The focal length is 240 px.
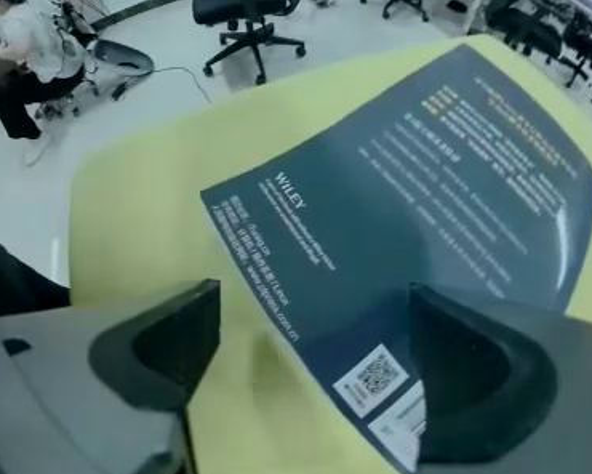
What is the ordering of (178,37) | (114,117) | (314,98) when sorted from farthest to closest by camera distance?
(178,37)
(114,117)
(314,98)

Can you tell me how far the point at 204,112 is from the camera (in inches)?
8.43

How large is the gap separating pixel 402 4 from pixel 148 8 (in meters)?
2.883

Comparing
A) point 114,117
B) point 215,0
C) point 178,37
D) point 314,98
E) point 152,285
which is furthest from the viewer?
point 178,37

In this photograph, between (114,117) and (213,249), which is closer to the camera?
(213,249)

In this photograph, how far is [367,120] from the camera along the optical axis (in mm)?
195

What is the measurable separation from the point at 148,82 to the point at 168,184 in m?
1.761

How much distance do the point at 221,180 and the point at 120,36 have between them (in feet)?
9.615

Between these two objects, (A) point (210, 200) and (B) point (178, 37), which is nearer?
(A) point (210, 200)

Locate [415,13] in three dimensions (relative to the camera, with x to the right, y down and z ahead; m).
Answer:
(1.158, -2.056, 1.518)

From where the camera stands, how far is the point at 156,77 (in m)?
1.324

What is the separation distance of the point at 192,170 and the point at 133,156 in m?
0.073

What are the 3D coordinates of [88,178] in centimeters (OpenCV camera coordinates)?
(-21.1, -4.6, 20.1)

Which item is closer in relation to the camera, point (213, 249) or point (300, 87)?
point (213, 249)

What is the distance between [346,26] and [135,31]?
2.104 meters

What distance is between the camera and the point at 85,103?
50.71 inches

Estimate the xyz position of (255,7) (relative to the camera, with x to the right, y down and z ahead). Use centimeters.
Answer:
(-21.3, -105.8, 80.9)

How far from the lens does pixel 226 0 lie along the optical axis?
834 mm

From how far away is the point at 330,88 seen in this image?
0.214 meters

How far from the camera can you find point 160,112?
4.020ft

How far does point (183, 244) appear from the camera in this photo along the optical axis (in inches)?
6.99

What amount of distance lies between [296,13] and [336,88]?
219.4 cm

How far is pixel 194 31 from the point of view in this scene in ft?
4.952
